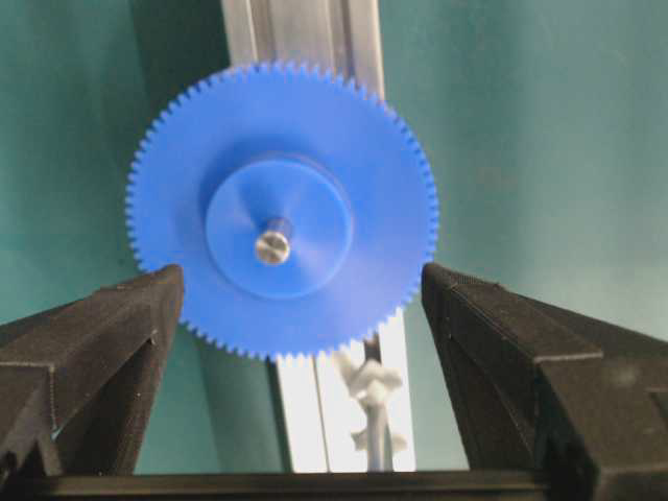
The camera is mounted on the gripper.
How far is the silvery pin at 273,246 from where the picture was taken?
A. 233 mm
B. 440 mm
A. 233 mm
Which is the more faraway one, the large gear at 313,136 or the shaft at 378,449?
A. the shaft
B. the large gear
A. the shaft
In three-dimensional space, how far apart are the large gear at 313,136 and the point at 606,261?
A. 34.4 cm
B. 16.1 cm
B. 16.1 cm
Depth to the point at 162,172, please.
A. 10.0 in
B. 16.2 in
A. 10.0 in
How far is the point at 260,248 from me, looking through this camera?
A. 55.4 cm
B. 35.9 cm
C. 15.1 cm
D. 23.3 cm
D. 23.3 cm
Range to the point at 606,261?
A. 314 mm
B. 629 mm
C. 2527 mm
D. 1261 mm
A. 314 mm
